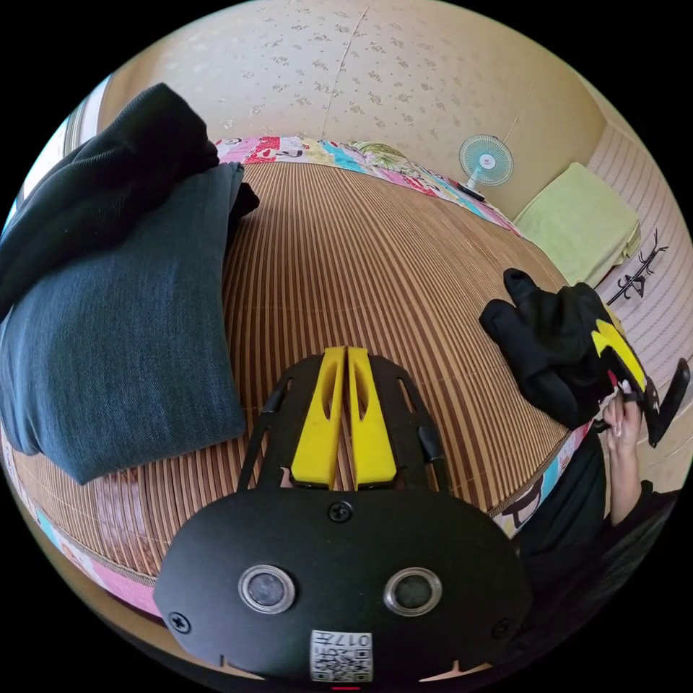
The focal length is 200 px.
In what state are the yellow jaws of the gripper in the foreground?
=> Closed or nearly closed
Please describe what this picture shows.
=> A fisheye view shows a black gripper with yellow jaws above a brown striped mat on which dark and blue clothing lies, with a person's hand on the right and a fan in the background.
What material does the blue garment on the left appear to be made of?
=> Denim
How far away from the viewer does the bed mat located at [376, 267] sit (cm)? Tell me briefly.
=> Approximately 26.2 cm.
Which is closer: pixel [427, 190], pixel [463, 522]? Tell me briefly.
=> Pixel [463, 522].
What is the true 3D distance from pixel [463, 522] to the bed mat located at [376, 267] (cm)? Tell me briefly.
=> I get 27.7 cm.
